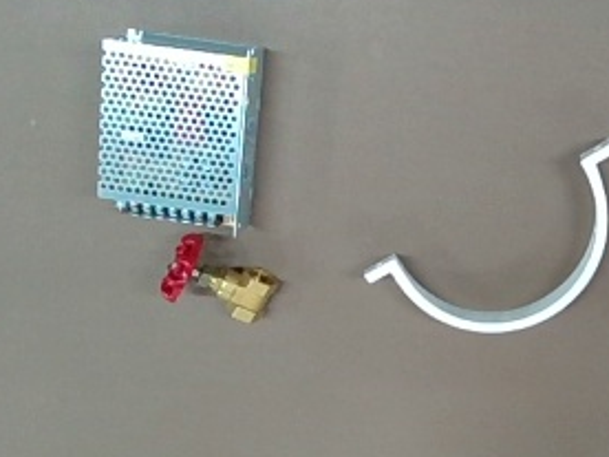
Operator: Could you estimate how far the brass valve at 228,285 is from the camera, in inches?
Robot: 25.1 inches
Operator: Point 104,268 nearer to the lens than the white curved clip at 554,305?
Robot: no
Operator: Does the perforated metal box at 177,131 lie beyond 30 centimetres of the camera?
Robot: yes
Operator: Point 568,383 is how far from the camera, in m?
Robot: 0.621 metres
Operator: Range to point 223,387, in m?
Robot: 0.683 metres
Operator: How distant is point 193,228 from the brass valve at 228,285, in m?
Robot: 0.054 metres
